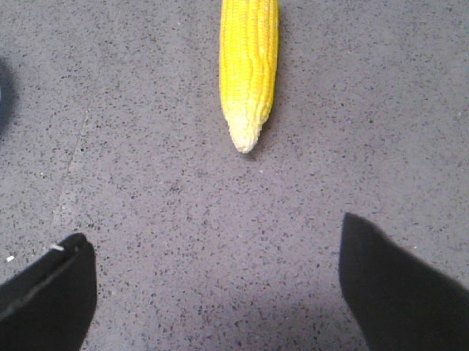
[INFO] L/R offset from the fingertips to the corn at column 249, row 21: Right by 1.0in
[INFO] approach-axis distance from fingertips to the corn at column 249, row 21: 9.6in
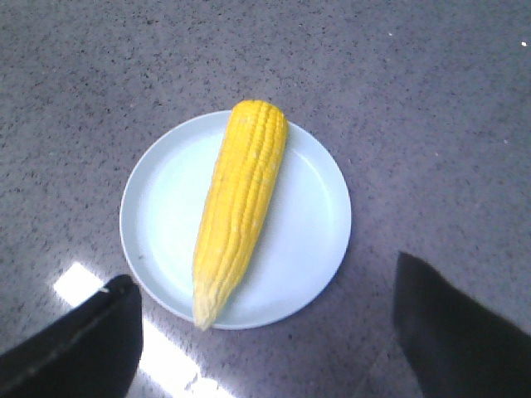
[INFO] L/R offset from the fingertips to the plate at column 301, row 246: Right by 1.1in
[INFO] approach-axis distance from fingertips to the corn at column 250, row 157: 7.8in
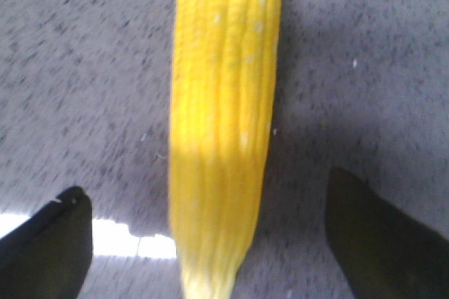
[INFO] L/R offset from the fingertips to the corn at column 226, row 34: Right by 0.2in
[INFO] approach-axis distance from fingertips to the corn at column 226, row 34: 2.6in
